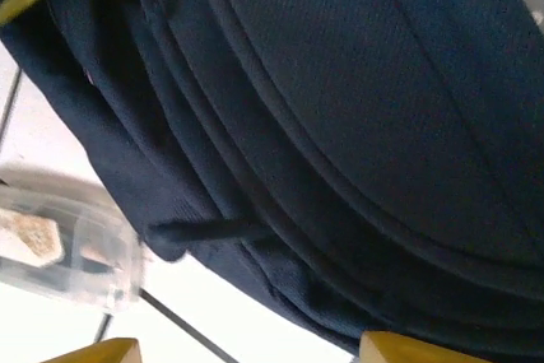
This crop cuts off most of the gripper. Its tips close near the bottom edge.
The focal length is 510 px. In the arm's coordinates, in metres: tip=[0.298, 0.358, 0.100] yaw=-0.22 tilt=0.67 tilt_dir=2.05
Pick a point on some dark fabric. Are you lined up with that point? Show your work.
Dark fabric: at (311, 61)
Spot straight below the gripper: (322, 311)
Error right in the picture ~ 0.006 m, after correcting for the viewing angle (in raw pixels, the point is left of the landing spot)
Error up in the picture ~ 0.060 m
Picture right, in the arm's axes = (cos(yaw), sin(yaw)) = (cos(-0.22), sin(-0.22)) = (0.976, -0.218)
Picture up, in the arm's axes = (-sin(yaw), cos(yaw)) = (0.218, 0.976)
Move = error right * picture right + error up * picture up = 0.006 * (0.976, -0.218) + 0.060 * (0.218, 0.976) = (0.019, 0.057) m
Goal = tip + move = (0.298, 0.358) + (0.019, 0.057) = (0.317, 0.415) m
Distance to move = sqrt(0.019**2 + 0.057**2) = 0.060 m
Lined up (within 0.02 m)? 0.060 >= 0.02, so no
